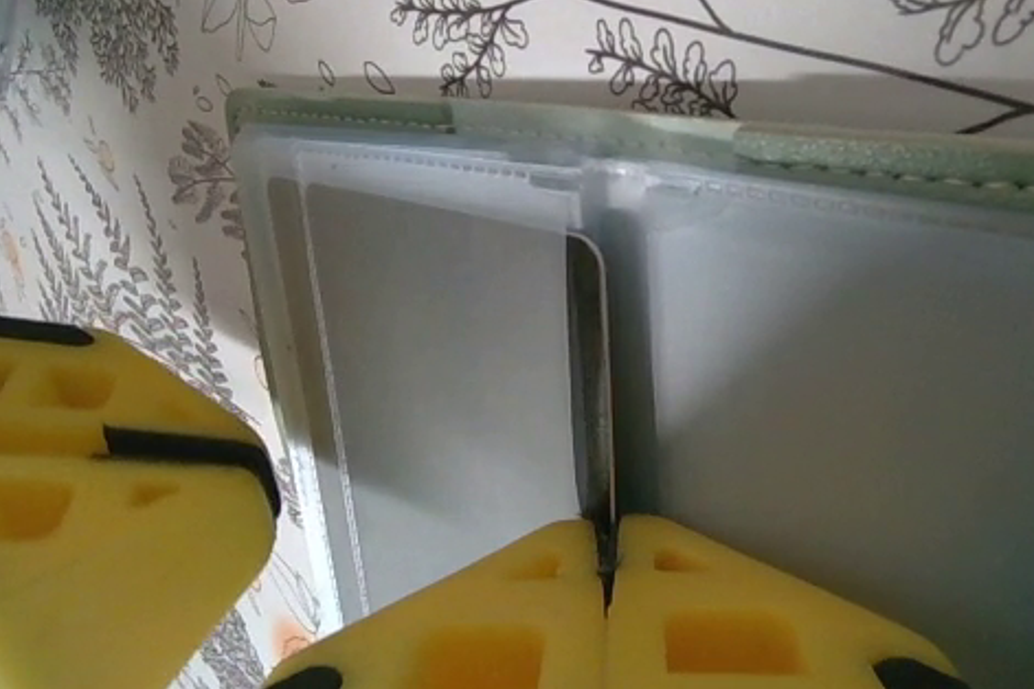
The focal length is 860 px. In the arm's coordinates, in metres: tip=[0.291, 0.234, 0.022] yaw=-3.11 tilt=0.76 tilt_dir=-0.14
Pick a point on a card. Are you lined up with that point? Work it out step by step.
Card: pixel (589, 369)
Going straight down, the gripper lands at: (656, 525)
Error right in the picture: about -0.010 m
Error up in the picture: about 0.017 m
Picture right, in the arm's axes = (cos(yaw), sin(yaw)) = (cos(-3.11), sin(-3.11)) = (-1.000, -0.032)
Picture up, in the arm's axes = (-sin(yaw), cos(yaw)) = (0.032, -1.000)
Move = error right * picture right + error up * picture up = -0.010 * (-1.000, -0.032) + 0.017 * (0.032, -1.000) = (0.011, -0.017) m
Target = tip + move = (0.291, 0.234) + (0.011, -0.017) = (0.302, 0.217) m
Distance to move = sqrt(0.011^2 + (-0.017)^2) = 0.02025 m
Lined up (within 0.02 m)? 0.02025 >= 0.02, so no
